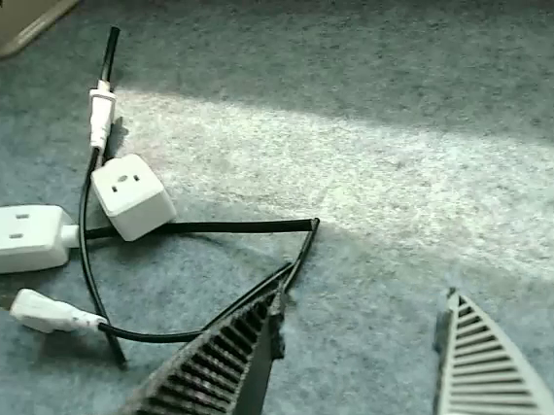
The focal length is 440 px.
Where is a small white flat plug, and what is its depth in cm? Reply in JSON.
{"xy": [48, 312], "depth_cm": 19.0}
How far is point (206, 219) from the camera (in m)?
0.228
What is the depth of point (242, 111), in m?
0.270
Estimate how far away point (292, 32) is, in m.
0.310
